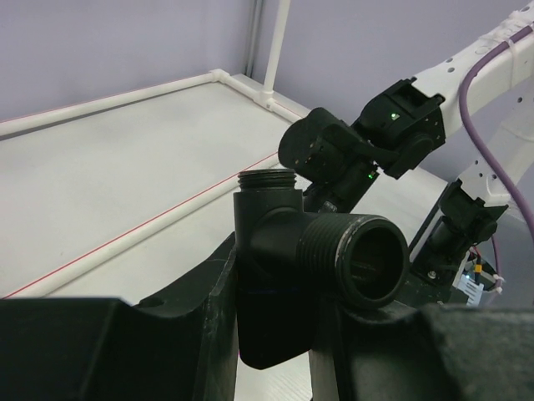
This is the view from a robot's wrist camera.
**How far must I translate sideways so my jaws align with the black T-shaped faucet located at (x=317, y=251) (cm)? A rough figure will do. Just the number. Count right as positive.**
1

